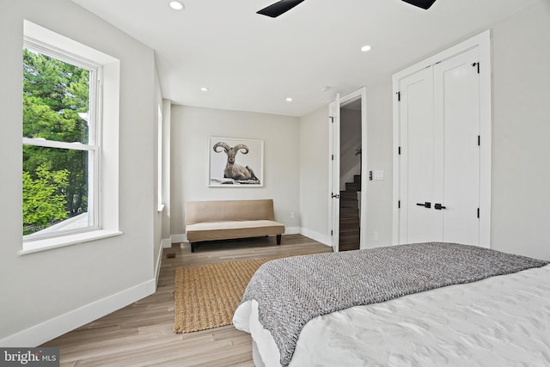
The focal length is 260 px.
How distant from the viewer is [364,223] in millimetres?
3625

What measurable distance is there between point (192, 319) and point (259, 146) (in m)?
3.63

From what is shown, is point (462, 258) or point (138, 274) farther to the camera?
point (138, 274)

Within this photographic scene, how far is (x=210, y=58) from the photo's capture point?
2.90 metres

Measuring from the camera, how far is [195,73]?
3.31m

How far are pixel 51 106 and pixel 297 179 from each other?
4217 millimetres

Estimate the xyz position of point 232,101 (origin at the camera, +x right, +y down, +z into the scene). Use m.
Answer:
(-0.73, -1.41, 4.53)

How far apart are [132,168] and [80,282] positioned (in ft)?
3.33

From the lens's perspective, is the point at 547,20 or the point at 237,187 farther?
the point at 237,187

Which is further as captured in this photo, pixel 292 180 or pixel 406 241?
pixel 292 180

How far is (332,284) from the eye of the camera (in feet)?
3.69

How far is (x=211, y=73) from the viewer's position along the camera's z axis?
3.31m

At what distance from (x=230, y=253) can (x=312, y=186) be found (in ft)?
6.69

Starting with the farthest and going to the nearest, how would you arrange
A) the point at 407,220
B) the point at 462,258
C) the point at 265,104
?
the point at 265,104 > the point at 407,220 > the point at 462,258

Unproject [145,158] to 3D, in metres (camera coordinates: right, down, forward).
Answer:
(-1.28, -0.25, 2.59)

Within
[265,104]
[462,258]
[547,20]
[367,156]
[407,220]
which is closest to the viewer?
[462,258]

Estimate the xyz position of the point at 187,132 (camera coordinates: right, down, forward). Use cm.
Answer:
(-158, -92, 477)

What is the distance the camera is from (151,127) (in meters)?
2.64

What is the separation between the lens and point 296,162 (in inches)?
219

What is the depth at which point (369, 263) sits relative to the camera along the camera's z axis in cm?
140

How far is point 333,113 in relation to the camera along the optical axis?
4.03 meters

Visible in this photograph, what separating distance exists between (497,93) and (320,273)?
7.37ft

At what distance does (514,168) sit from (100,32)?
355 cm
